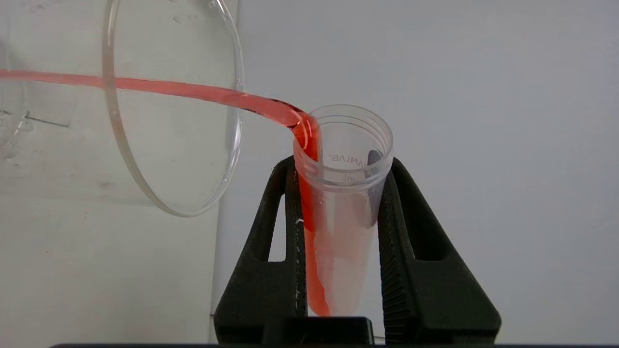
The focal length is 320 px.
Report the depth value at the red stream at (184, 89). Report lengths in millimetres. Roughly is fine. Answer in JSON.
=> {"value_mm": 280}
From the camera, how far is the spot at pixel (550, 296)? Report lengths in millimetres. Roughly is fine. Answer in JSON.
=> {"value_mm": 321}
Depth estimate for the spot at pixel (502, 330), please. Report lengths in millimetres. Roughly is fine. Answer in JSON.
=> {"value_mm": 325}
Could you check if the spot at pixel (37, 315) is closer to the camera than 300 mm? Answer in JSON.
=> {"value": true}
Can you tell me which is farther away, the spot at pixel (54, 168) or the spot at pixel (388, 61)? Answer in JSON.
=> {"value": "spot at pixel (388, 61)"}
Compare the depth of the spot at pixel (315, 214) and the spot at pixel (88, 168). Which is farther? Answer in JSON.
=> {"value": "spot at pixel (88, 168)"}
